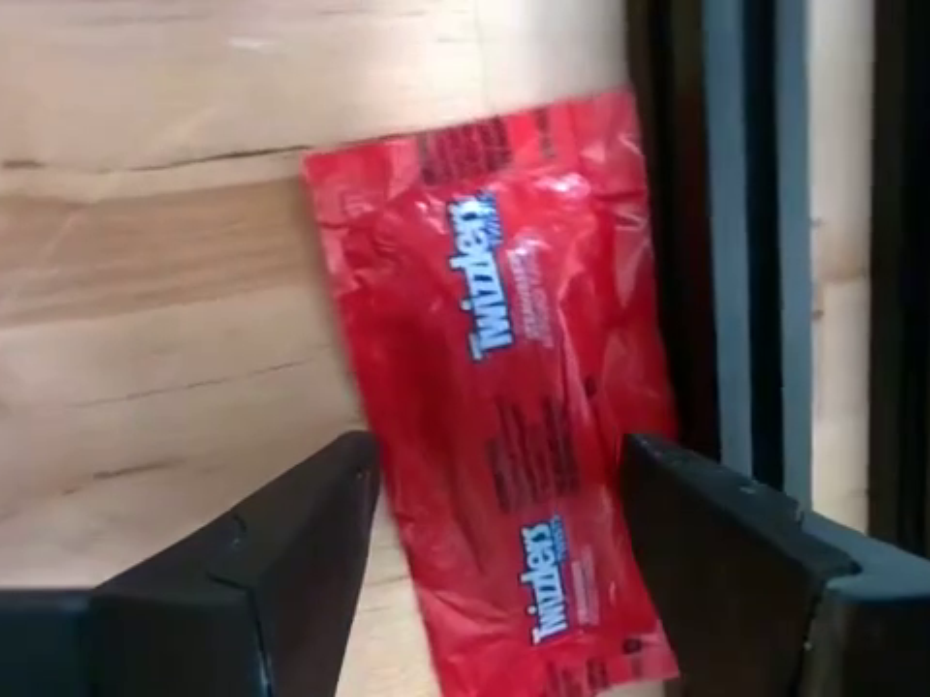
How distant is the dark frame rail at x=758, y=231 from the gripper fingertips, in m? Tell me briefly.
The dark frame rail at x=758, y=231 sits 0.055 m from the gripper's fingertips.

